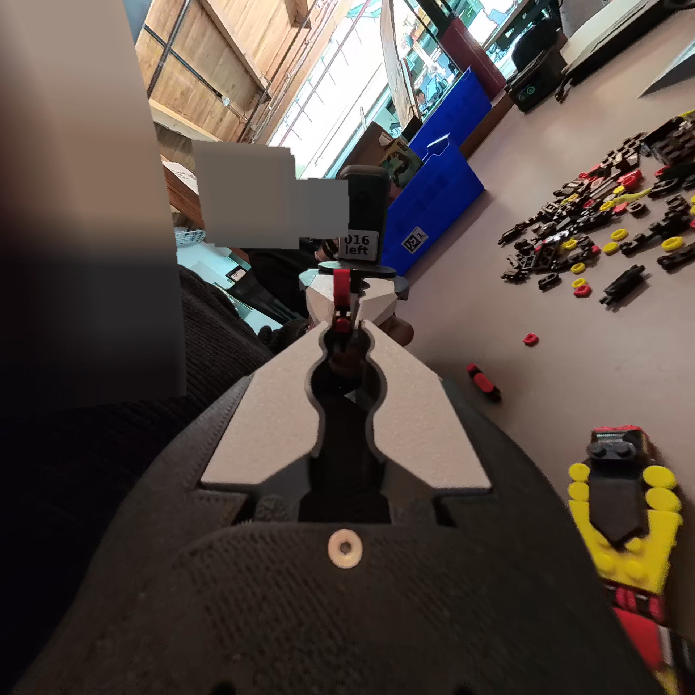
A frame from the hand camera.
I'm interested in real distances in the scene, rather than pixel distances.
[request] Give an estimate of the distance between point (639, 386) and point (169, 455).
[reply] The distance is about 19.1 cm.
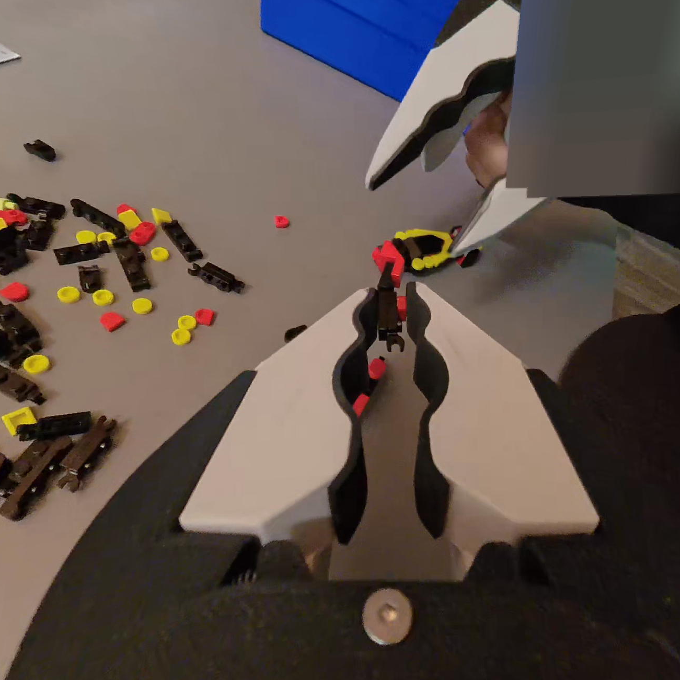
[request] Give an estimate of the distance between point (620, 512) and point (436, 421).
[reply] The distance is about 3.3 cm.
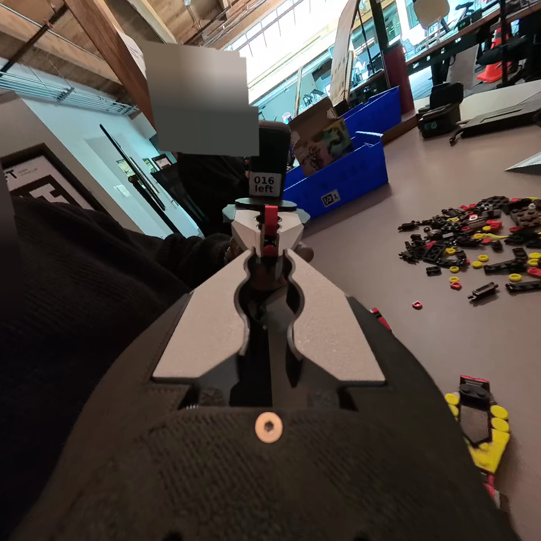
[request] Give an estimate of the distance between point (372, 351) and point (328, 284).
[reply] The distance is about 3.6 cm.
